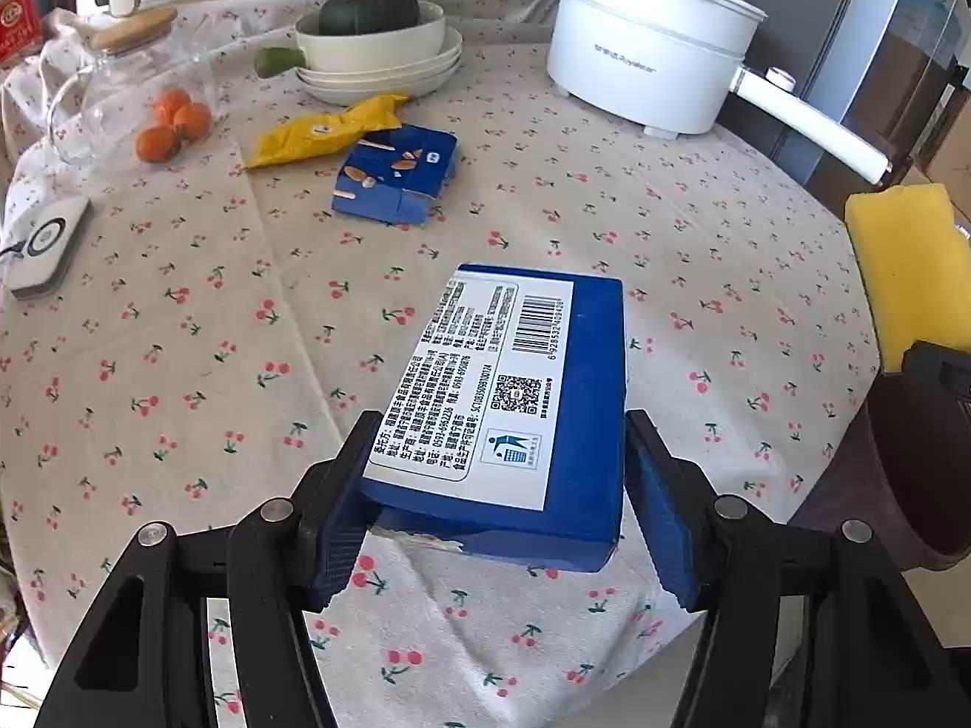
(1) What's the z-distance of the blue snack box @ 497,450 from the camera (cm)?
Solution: About 9 cm from the camera.
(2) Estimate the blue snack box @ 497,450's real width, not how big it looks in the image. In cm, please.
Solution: It measures about 5 cm.
